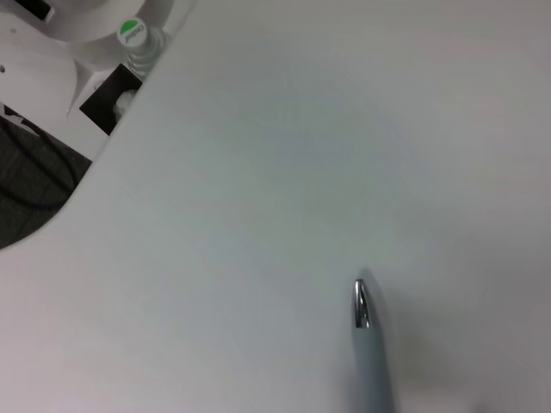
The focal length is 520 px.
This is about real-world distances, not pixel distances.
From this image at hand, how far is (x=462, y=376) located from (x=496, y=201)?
0.065m

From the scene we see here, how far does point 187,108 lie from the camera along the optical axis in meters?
0.192

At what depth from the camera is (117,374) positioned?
0.193 m

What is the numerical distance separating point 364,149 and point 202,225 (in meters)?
0.066

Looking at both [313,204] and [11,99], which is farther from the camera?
[11,99]

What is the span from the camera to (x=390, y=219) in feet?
0.627

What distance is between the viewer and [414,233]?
0.191m

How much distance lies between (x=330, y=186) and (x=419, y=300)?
0.053m

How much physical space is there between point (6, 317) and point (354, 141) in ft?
0.470

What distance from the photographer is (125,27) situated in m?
0.531

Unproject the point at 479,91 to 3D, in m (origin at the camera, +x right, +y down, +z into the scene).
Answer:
(0.072, -0.042, 0.191)

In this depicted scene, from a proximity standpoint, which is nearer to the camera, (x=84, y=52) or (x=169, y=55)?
(x=169, y=55)

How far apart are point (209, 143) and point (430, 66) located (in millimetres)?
85

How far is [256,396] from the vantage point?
0.629ft

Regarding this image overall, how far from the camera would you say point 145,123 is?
193 millimetres

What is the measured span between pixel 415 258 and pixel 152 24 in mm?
548

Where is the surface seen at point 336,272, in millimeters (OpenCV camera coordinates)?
(20, 24, 191)

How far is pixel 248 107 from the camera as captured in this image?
192mm

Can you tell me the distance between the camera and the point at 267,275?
0.192 meters

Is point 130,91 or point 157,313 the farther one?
point 130,91

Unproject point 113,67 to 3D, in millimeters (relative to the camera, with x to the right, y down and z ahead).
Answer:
(-215, -180, 672)
